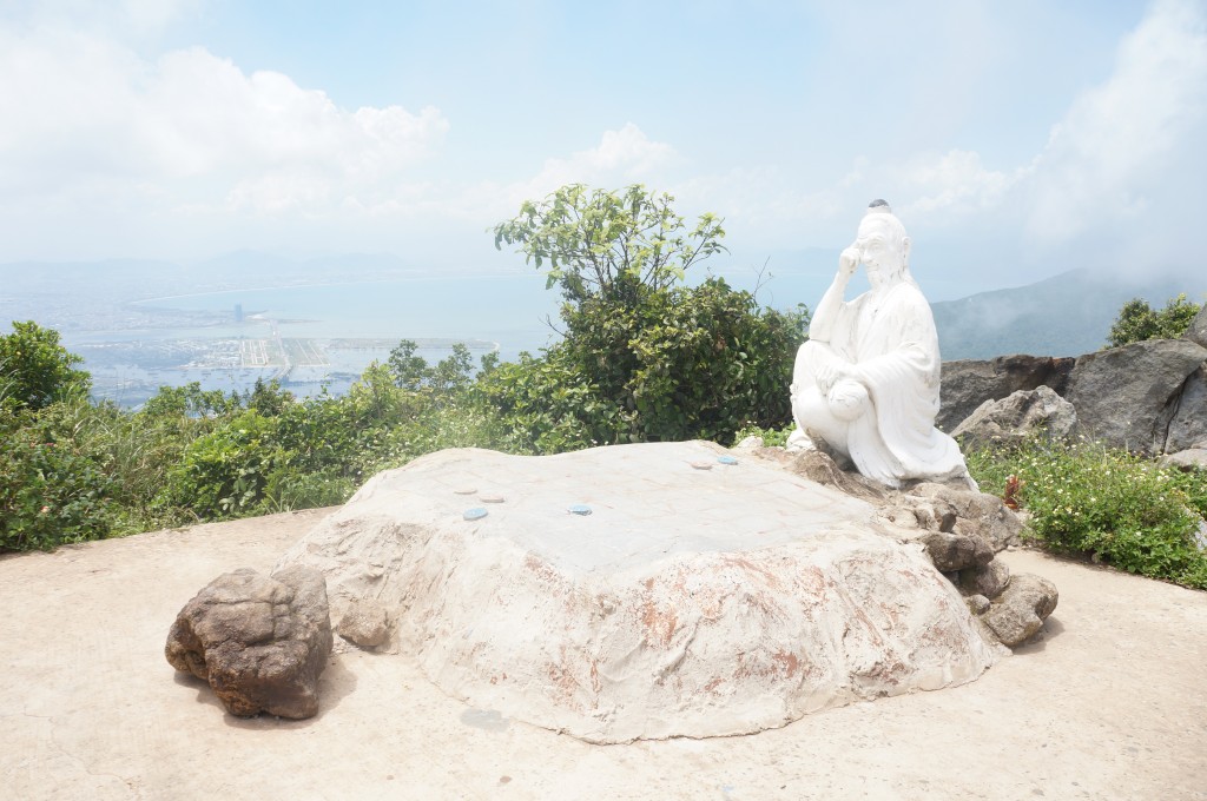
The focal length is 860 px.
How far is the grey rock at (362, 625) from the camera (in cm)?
494.5
